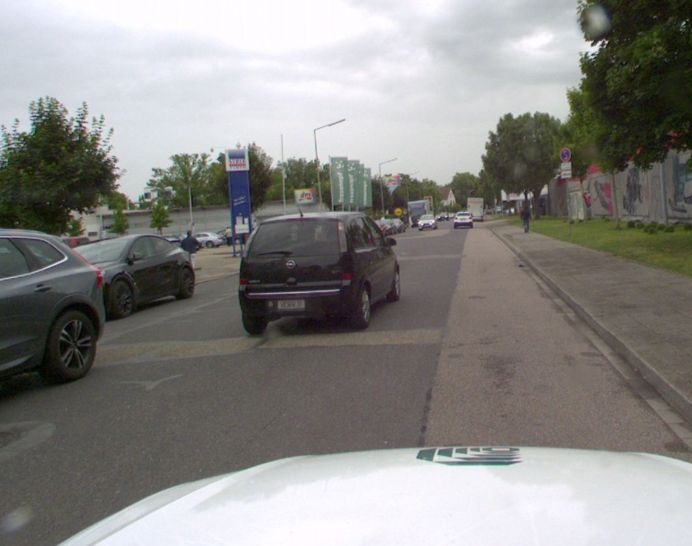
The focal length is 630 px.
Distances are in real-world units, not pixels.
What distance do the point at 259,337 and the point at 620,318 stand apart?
4656 mm

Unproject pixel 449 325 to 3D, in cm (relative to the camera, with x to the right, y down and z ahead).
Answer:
(147, 69, 845)

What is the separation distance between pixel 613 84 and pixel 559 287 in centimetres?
624

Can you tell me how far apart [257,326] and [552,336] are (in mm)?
3891

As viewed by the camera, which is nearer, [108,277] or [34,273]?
[34,273]

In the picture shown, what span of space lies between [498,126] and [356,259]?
55746 millimetres

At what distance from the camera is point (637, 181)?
103 feet

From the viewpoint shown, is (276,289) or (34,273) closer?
(34,273)

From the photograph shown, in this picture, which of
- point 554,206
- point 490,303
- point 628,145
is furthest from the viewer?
point 554,206

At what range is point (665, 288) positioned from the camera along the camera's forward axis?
903 cm

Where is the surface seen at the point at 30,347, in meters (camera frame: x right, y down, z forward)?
(-2.85, 0.66, 6.70)

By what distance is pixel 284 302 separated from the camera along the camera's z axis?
26.8 feet

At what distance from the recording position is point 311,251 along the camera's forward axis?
8561mm

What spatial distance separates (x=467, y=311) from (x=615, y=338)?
3.03 metres

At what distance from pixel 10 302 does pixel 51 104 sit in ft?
66.2

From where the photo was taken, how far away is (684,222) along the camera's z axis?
23916mm

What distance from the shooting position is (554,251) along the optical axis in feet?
63.5

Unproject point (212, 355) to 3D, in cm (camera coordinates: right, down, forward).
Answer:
(-142, 91, 781)

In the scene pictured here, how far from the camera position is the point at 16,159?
23.5m

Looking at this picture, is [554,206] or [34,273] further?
[554,206]

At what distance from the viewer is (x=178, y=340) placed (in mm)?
9278

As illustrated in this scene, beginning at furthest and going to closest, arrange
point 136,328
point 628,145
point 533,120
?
point 533,120, point 628,145, point 136,328

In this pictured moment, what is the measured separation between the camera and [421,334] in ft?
26.0
